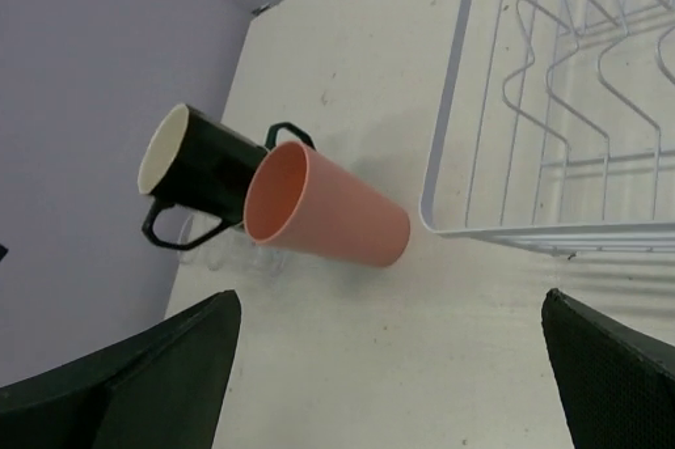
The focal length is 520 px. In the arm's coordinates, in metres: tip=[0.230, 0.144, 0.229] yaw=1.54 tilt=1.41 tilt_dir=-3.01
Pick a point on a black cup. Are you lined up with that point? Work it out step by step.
Black cup: pixel (199, 165)
Going straight down, the gripper lands at: (662, 378)
Offset right in the picture ≈ -0.261 m
Offset up in the picture ≈ 0.179 m
Picture right, in the arm's axes = (cos(yaw), sin(yaw)) = (cos(1.54), sin(1.54)) = (0.031, 1.000)
Picture up, in the arm's axes = (-sin(yaw), cos(yaw)) = (-1.000, 0.031)
Move = offset right × picture right + offset up × picture up = -0.261 × (0.031, 1.000) + 0.179 × (-1.000, 0.031) = (-0.187, -0.255) m
Target = tip + move = (0.230, 0.144) + (-0.187, -0.255) = (0.043, -0.111) m
Length of the move = √((-0.187)² + (-0.255)²) = 0.316 m
Lined up (within 0.02 m)? 0.316 ≥ 0.02, so no
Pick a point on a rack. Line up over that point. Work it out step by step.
Rack: pixel (627, 122)
Going straight down, the gripper lands at: (662, 378)
Offset right in the picture ≈ 0.016 m (measured in the arm's xy plane; from this camera angle, the point appears left of the landing spot)
Offset up in the picture ≈ 0.170 m
Picture right, in the arm's axes = (cos(yaw), sin(yaw)) = (cos(1.54), sin(1.54)) = (0.031, 1.000)
Picture up, in the arm's axes = (-sin(yaw), cos(yaw)) = (-1.000, 0.031)
Move = offset right × picture right + offset up × picture up = 0.016 × (0.031, 1.000) + 0.170 × (-1.000, 0.031) = (-0.170, 0.021) m
Target = tip + move = (0.230, 0.144) + (-0.170, 0.021) = (0.060, 0.165) m
Length of the move = √((-0.170)² + 0.021²) = 0.171 m
Lined up already (within 0.02 m)? 0.171 ≥ 0.02, so no
